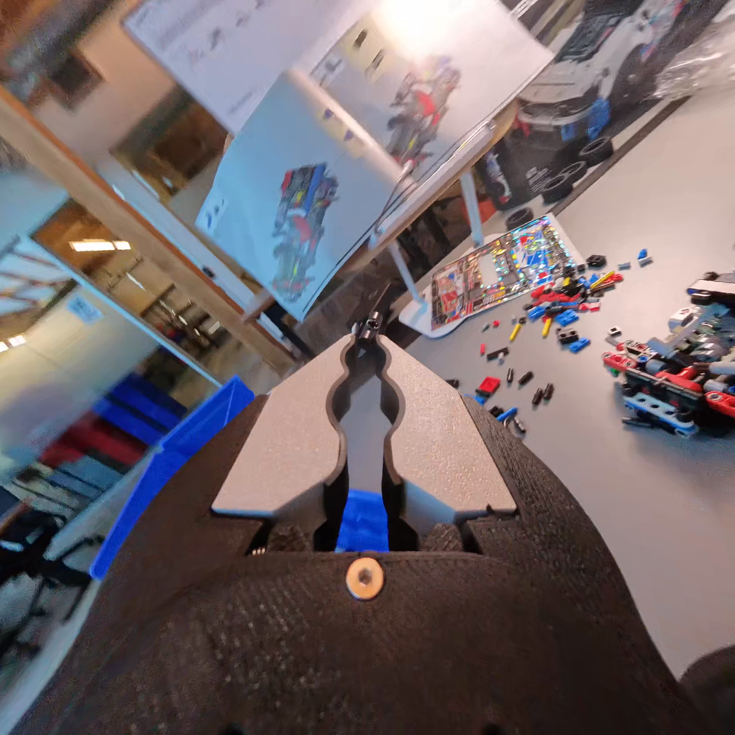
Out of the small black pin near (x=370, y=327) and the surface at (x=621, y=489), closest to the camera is the small black pin near (x=370, y=327).
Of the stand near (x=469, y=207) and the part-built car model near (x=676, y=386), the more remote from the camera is the stand.
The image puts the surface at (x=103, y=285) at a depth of 3371 millimeters.
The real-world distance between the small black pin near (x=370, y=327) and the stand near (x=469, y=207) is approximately 427 millimeters.
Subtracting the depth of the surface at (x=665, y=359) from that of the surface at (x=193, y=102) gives 3088 millimeters.
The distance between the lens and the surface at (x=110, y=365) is 3672 millimeters.
